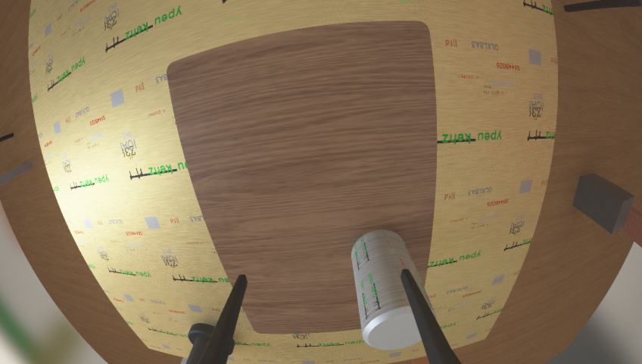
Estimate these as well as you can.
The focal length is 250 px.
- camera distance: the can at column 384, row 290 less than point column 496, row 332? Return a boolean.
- True
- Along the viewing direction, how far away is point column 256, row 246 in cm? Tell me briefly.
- Maybe 29.1 cm.
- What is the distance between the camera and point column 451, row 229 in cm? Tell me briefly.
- 28.2 cm from the camera.
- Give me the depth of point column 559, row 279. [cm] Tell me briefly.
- 152.3 cm, roughly.
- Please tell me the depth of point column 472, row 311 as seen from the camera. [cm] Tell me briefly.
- Estimated at 35.0 cm.
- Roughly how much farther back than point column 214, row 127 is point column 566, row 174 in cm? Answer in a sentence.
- It's 88.6 cm farther away.
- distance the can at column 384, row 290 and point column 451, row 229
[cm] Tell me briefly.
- Roughly 14.6 cm.
